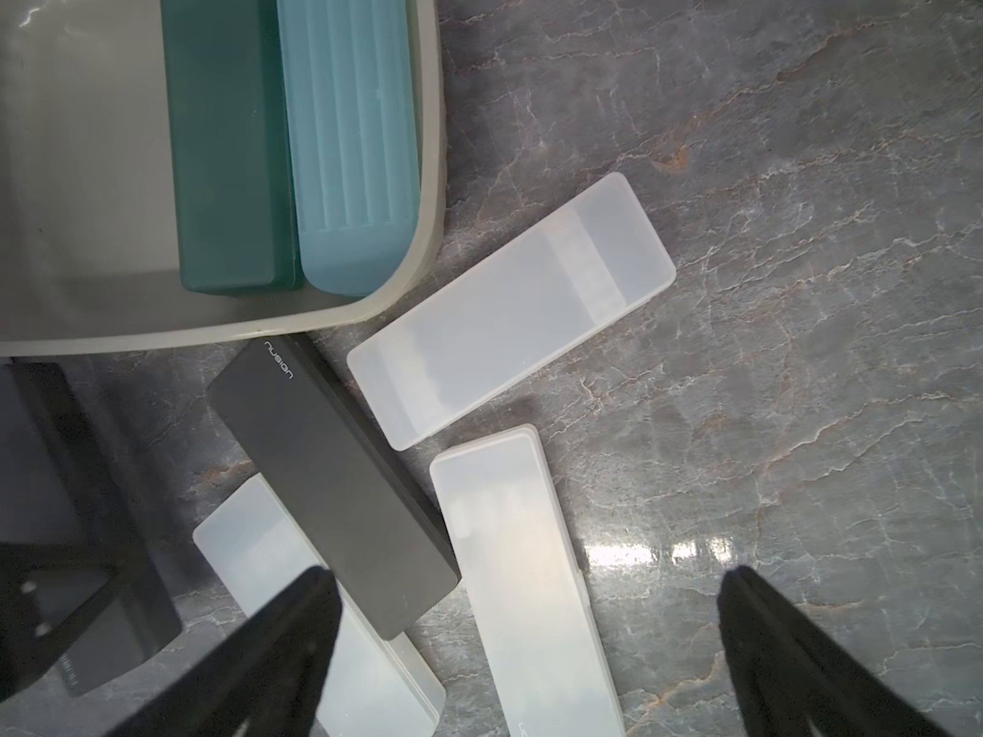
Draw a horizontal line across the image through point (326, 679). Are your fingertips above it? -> Yes
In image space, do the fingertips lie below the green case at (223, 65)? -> Yes
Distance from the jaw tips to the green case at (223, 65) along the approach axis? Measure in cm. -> About 23.2cm
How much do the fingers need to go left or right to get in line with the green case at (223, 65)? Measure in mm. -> 182mm left
